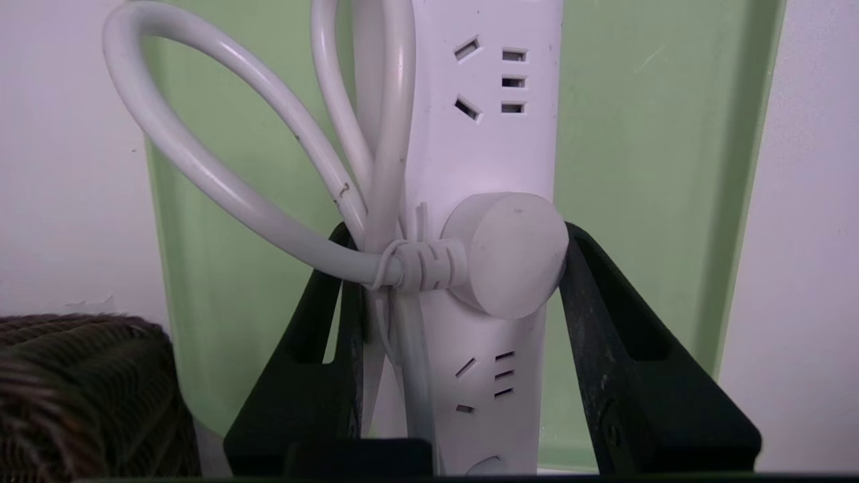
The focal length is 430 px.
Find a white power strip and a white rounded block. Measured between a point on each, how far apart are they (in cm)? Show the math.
White power strip: pixel (481, 149), depth ~ 11.7 cm
White rounded block: pixel (508, 227), depth ~ 11.0 cm
Difference across the image ~ 2.2 cm
Depth difference = 11.7 - 11.0 = 0.7 cm
Distance = sqrt(difference across the image**2 + depth difference**2) = sqrt(2.2**2 + 0.7**2) = 2.3 cm
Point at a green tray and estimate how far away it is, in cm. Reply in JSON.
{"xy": [666, 59], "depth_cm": 18.0}
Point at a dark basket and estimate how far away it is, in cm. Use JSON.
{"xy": [96, 423], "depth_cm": 14.5}
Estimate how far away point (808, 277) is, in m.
0.19
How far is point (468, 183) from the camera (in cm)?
11.8
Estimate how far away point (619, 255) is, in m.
0.20
